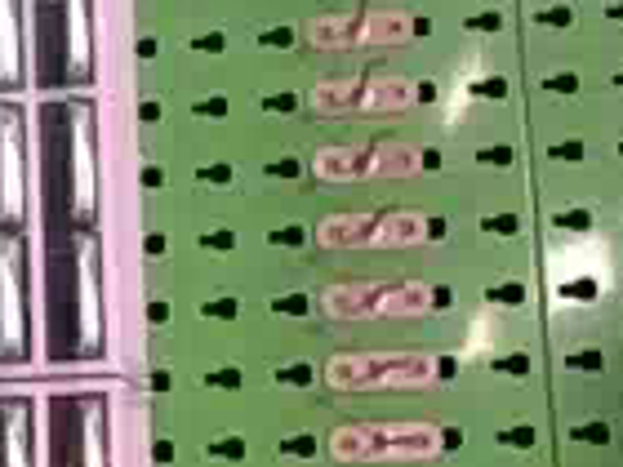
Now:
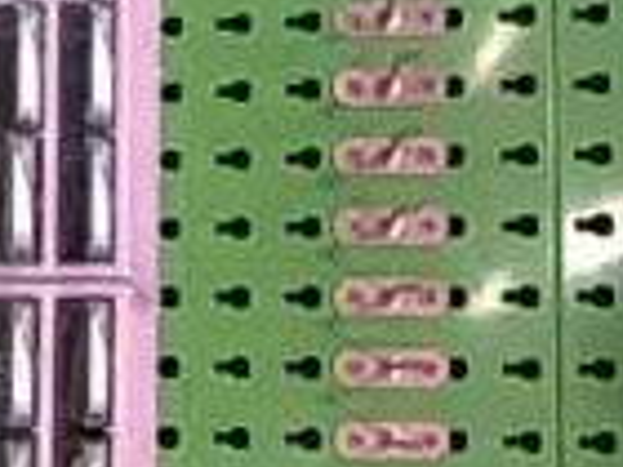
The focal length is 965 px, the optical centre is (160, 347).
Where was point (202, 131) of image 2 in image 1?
[184, 214]
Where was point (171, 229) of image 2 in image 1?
[158, 312]
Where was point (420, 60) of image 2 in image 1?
[396, 134]
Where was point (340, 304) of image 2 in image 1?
[331, 380]
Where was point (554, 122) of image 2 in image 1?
[531, 189]
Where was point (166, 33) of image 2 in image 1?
[144, 119]
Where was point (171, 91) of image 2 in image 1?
[152, 176]
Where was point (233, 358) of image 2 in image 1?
[227, 439]
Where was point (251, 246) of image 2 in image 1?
[238, 326]
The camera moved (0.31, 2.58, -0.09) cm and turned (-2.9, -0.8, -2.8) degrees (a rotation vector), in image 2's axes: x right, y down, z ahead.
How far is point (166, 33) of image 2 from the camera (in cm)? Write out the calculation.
In image 1: (144, 119)
Lens distortion: small
With the camera's turn undone = (144, 119) rotated by (2.9, 0.8, 2.8) degrees = (170, 67)
Disparity in y = 67 - 33 = 34 px
Pixels from centre = 67 - 347 = -280 px
Depth = (focal length * move down - pixels from centre * move ahead) / disparity = (965 * 2.58 - (-280) * (-0.09)) / 34 = (2489.7 - 25.2) / 34 = 2464.5 / 34 = 72.5 cm
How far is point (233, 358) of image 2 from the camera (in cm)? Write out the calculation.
In image 1: (227, 439)
Lens distortion: small
With the camera's turn undone = (227, 439) rotated by (2.9, 0.8, 2.8) degrees = (237, 393)
Disparity in y = 393 - 358 = 35 px
Pixels from centre = 393 - 347 = 46 px
Depth = (focal length * move down - pixels from centre * move ahead) / disparity = (965 * 2.58 - 46 * (-0.09)) / 35 = (2489.7 - (-4.14)) / 35 = 2493.84 / 35 = 71.3 cm
